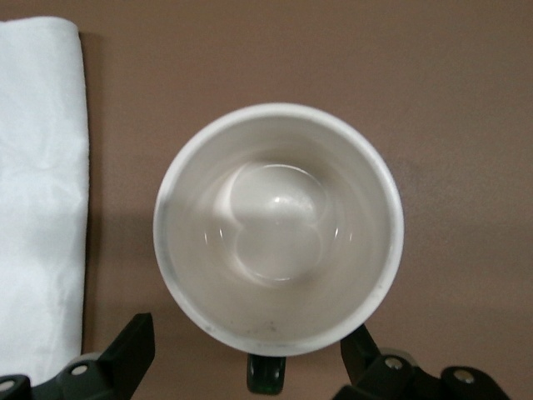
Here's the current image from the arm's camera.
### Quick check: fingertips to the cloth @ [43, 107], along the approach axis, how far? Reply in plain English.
About 6.1 cm.

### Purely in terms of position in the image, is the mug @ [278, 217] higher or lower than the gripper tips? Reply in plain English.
The mug @ [278, 217] is higher in the image.

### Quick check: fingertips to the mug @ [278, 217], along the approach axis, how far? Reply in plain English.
About 4.2 cm.

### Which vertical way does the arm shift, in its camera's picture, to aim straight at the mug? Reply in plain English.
Go up.

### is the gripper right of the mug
Nope.

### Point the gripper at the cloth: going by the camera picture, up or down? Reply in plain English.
Up, in the image.

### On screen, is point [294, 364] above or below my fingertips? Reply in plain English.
Point [294, 364] appears below the fingertips in the frame.

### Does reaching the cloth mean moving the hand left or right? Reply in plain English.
My answer: left.

